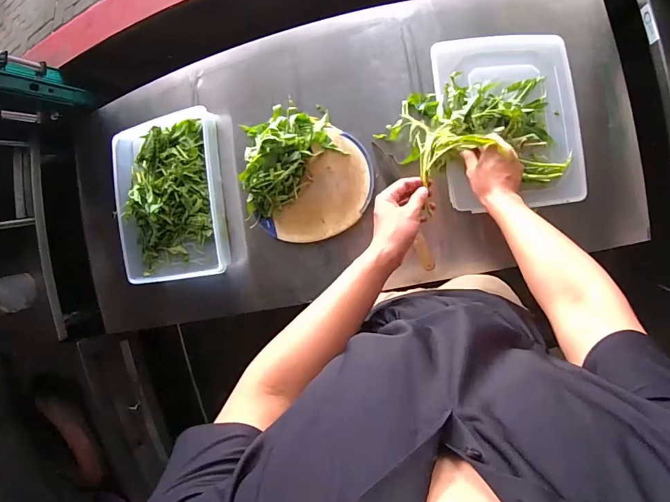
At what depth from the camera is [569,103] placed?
2.311 ft

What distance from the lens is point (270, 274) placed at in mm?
881

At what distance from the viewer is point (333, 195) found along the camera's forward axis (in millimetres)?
838

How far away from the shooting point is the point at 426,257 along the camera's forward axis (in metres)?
0.805

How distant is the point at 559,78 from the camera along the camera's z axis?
0.700m

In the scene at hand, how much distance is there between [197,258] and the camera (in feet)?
3.033

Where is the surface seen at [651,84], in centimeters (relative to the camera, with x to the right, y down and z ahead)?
(79.7, -45.2, 81.0)

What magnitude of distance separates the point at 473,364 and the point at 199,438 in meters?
0.257

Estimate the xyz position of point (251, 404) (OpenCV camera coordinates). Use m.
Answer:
(-0.096, 0.163, 0.433)

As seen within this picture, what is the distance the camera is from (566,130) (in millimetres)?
710

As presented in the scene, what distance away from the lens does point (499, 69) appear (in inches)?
28.78

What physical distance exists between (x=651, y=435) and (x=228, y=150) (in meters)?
0.923

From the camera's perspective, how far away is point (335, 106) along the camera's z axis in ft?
2.697

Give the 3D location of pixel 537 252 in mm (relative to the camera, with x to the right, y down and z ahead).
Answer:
(262, 2, 506)

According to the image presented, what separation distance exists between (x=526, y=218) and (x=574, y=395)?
1.166 feet
